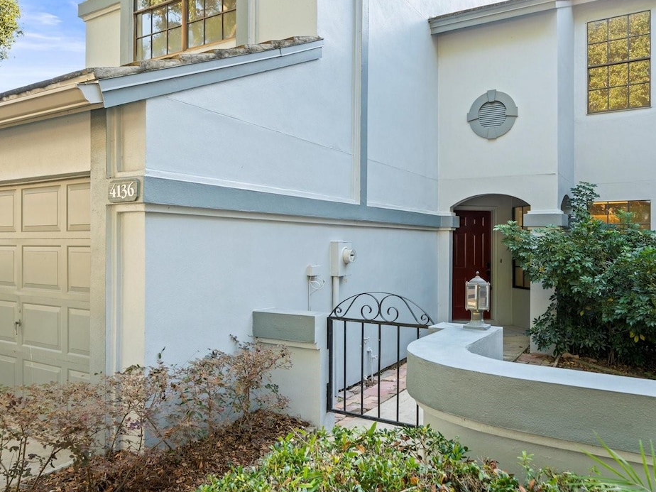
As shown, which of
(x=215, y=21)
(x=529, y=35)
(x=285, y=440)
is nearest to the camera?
(x=285, y=440)

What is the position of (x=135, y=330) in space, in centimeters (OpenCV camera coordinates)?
(-161, 71, 426)

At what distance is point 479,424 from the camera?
3.00 m

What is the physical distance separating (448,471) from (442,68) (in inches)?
353

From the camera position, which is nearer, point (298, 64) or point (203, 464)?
point (203, 464)

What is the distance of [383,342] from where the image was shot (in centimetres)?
795

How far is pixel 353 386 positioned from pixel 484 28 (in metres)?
7.04

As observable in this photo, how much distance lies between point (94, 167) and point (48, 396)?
196 centimetres

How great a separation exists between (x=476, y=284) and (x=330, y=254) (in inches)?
97.9

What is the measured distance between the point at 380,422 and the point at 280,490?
3018mm

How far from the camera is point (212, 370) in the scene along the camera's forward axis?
4.46m

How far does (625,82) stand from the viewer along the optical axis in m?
9.29

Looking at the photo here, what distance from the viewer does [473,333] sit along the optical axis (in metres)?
4.26

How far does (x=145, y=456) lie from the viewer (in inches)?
154

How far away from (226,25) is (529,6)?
17.6 feet

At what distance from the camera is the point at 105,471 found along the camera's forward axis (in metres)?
3.74

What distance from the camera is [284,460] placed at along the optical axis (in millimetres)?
2754

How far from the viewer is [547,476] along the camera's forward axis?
2598 millimetres

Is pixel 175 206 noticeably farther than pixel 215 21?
No

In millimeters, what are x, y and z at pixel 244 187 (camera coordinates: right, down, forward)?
(-855, -597, 5199)

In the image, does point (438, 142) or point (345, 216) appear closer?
point (345, 216)

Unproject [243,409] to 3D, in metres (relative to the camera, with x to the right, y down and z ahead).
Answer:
(-0.80, 1.54, 4.82)

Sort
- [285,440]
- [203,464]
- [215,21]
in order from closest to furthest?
[285,440]
[203,464]
[215,21]
